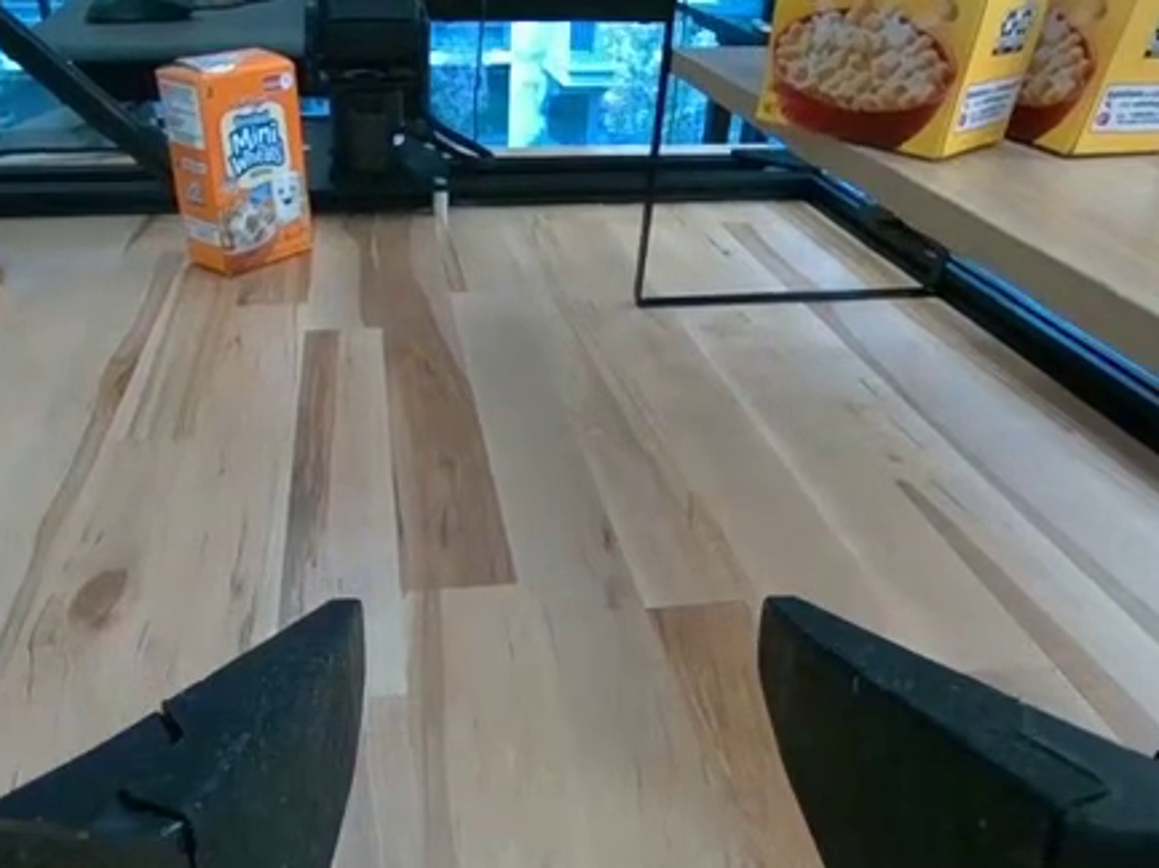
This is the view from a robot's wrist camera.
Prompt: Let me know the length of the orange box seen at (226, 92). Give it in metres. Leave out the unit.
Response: 0.128

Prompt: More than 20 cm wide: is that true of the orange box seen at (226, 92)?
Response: Nope.

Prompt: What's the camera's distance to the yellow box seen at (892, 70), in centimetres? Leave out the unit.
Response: 28.2

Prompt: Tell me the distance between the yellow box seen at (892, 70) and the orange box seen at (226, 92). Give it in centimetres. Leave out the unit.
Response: 38.4

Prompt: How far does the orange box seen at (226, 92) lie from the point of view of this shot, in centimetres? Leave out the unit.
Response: 51.5

